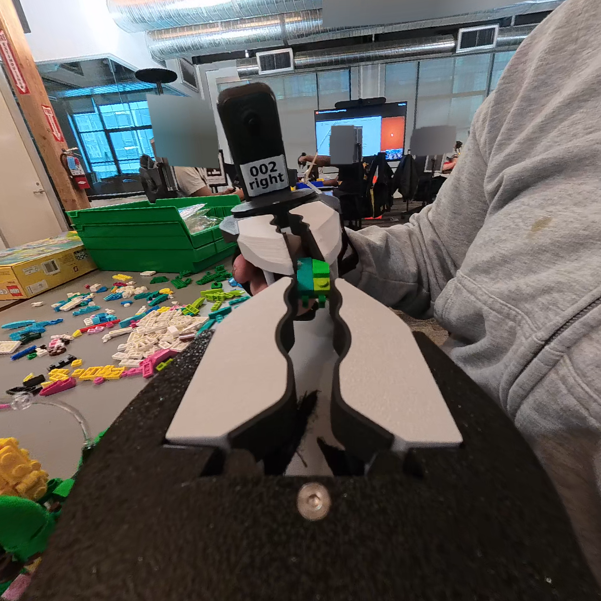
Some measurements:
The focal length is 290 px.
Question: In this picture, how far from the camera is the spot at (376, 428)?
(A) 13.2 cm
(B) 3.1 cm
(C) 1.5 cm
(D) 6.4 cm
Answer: D

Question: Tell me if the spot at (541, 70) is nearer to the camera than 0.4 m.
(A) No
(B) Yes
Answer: B

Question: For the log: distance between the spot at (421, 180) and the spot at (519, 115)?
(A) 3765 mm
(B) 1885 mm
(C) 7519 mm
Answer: A

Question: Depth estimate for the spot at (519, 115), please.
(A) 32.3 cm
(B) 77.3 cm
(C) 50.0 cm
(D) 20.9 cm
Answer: D

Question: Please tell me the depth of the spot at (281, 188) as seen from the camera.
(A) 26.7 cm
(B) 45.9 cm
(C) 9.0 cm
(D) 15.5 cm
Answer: A

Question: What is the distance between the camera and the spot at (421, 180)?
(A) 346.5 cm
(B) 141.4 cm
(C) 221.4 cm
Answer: A

